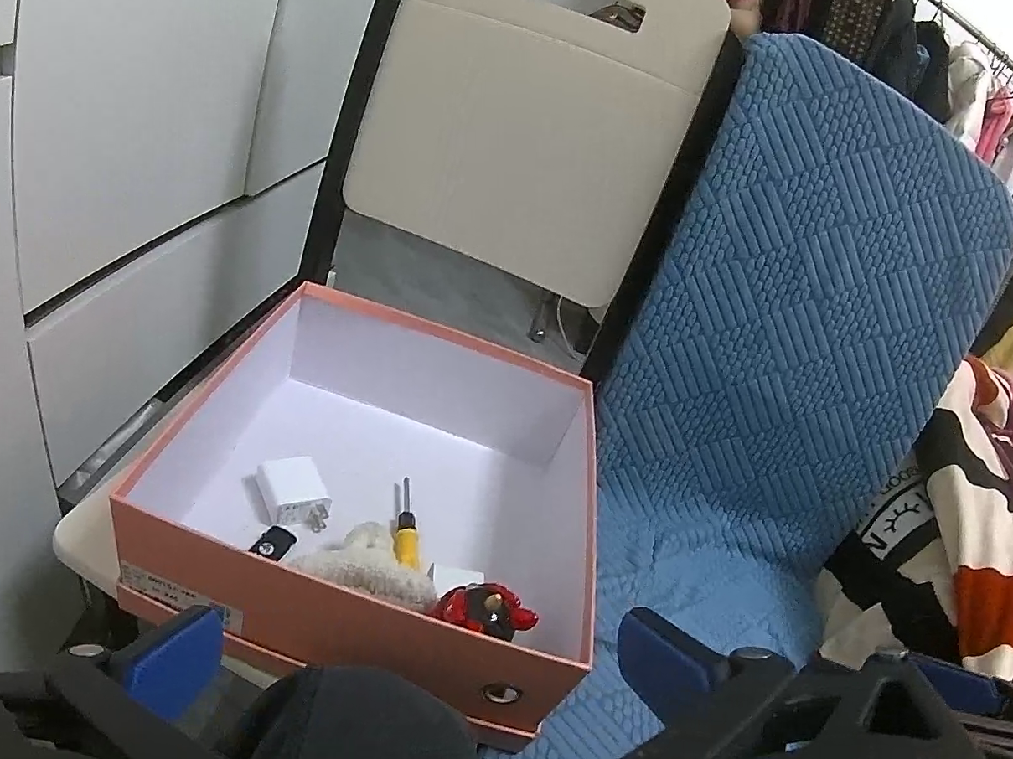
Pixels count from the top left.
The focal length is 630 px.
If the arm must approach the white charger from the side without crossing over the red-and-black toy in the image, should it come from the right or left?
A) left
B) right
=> A
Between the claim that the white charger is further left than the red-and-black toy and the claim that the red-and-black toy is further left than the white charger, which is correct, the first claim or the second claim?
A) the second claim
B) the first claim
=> B
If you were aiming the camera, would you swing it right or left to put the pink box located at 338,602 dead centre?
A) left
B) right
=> A
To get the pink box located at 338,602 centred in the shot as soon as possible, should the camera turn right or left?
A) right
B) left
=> B
